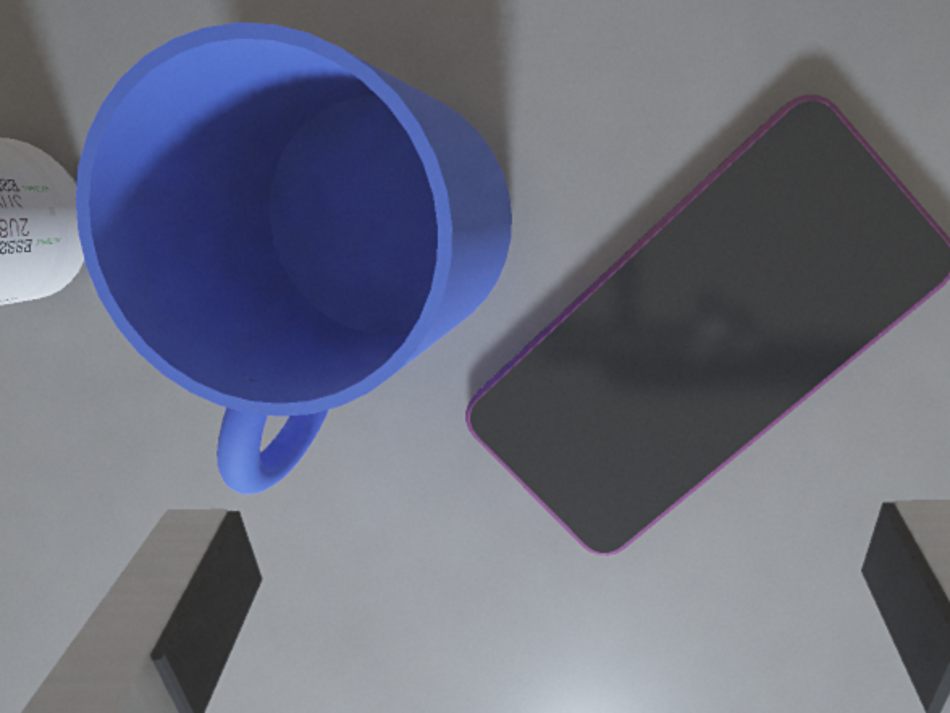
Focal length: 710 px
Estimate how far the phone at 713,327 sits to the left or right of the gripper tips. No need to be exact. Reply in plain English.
Looks like 5 cm right.
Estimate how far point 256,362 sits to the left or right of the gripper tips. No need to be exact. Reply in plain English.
Looks like 8 cm left.
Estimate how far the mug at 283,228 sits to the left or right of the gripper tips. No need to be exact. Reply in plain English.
Looks like 9 cm left.
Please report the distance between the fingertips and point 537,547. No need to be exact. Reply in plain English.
It's 15 cm.
